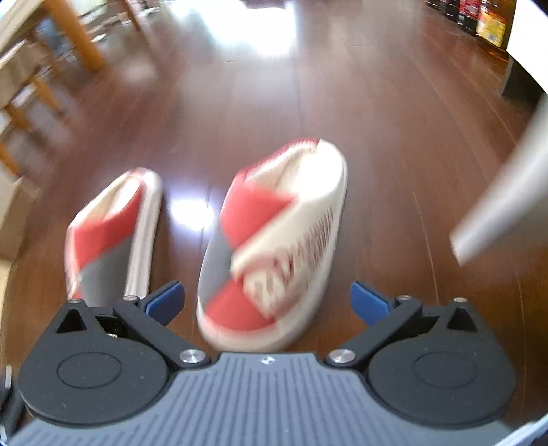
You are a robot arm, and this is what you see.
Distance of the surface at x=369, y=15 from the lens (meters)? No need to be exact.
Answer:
0.64 meters
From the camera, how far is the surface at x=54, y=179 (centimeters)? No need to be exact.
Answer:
52 centimeters
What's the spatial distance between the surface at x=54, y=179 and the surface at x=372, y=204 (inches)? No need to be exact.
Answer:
30 inches
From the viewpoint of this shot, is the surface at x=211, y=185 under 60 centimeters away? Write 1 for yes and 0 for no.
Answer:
1
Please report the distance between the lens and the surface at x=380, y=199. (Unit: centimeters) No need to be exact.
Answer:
32 centimeters
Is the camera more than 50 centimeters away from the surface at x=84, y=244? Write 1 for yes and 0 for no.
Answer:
0
